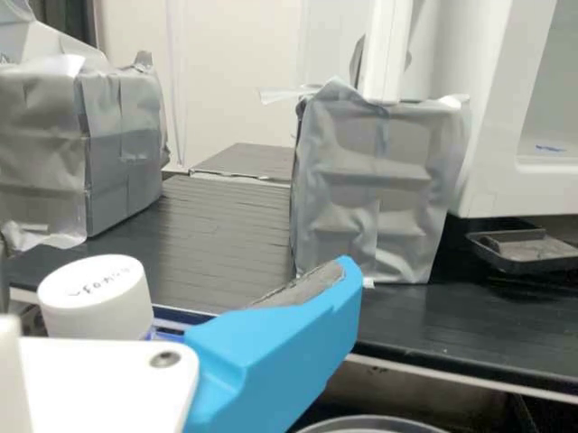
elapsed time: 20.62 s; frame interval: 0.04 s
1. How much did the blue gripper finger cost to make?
The photo can't tell us what the blue gripper finger cost to make.
2. How far into the scene is the white cap at pixel (96, 303), counting from the camera? Report lengths in cm. Round it. Say it as you would aloud.
Fifteen centimetres.
3. How much deeper does the point at (189, 32) sit in the image than the point at (172, 299)? Report lengths in cm. Round it. Say it as you would aloud.
Eighty centimetres.
4. Okay, the point at (374, 217) versus the point at (135, 160): which one's closer to the camera?
The point at (374, 217).
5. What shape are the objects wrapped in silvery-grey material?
Boxy, like rectangular blocks
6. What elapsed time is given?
The elapsed time given is 20.62 s.
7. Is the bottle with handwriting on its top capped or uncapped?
It is capped.
